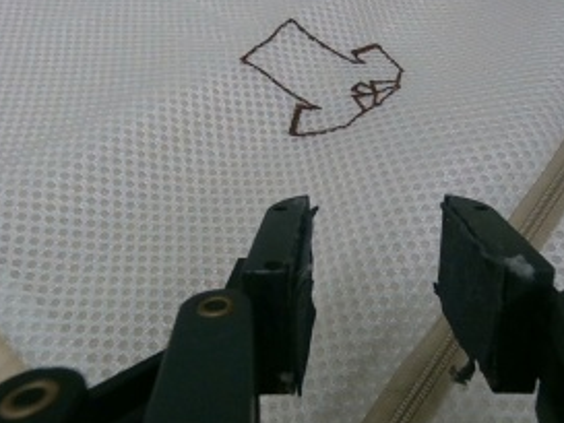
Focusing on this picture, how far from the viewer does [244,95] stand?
189 millimetres

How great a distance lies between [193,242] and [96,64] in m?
0.104

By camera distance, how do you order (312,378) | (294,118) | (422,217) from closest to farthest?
(312,378) < (422,217) < (294,118)

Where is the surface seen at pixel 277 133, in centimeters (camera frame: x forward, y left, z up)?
(18.1, 0.1, 3.2)

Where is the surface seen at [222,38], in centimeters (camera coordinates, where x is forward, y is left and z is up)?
(21.1, 2.7, 8.0)

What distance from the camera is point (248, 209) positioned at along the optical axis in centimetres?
16.4

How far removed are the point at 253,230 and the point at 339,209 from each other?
0.103 feet

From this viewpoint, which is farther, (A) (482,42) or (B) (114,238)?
(A) (482,42)

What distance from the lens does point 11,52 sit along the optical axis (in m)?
0.210

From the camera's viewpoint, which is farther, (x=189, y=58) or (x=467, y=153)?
(x=189, y=58)

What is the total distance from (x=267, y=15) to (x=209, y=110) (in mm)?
67

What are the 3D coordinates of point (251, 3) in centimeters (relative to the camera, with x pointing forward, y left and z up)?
(22.4, 1.5, 10.4)

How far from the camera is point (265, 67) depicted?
199 mm

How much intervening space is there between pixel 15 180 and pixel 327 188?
107 mm

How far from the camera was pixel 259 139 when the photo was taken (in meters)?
0.180

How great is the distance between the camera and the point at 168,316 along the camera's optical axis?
13.1 cm

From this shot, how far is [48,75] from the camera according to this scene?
0.203 m

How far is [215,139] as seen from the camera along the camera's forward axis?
180mm

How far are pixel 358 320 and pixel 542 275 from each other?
2.64 inches

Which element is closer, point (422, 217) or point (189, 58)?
point (422, 217)

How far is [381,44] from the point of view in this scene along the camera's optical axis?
0.678ft

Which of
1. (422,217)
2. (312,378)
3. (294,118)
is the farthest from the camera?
(294,118)

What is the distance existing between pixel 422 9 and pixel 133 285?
18.9 centimetres
